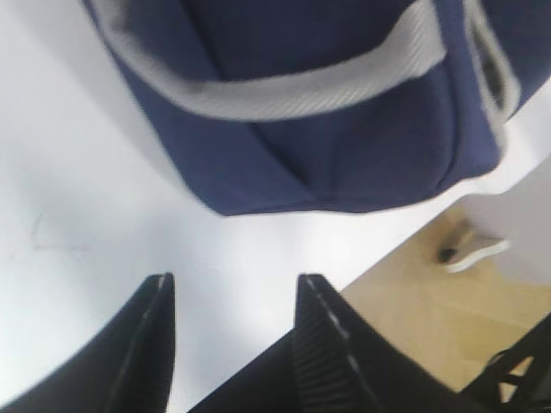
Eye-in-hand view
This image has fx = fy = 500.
Fingertips to the bag located at [334, 82]: how far? Answer in mm.
Answer: 91 millimeters
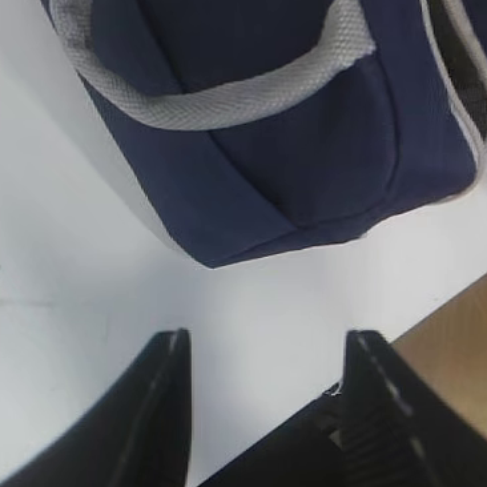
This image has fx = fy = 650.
Fingertips to the bag located at [305, 75]: how far? Answer in mm.
Answer: 122 millimeters
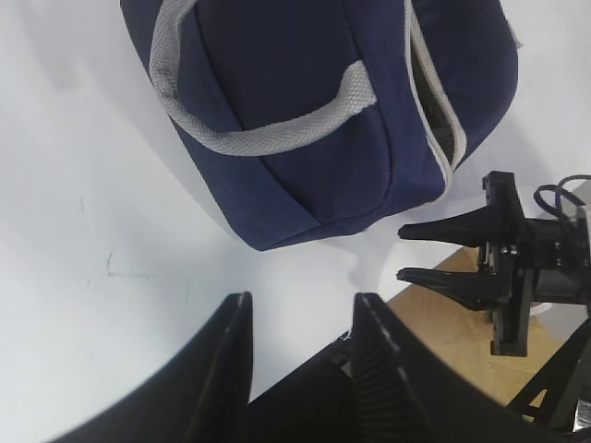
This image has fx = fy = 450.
Fingertips to the bag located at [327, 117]: how far? Answer in mm.
Answer: 121 millimeters
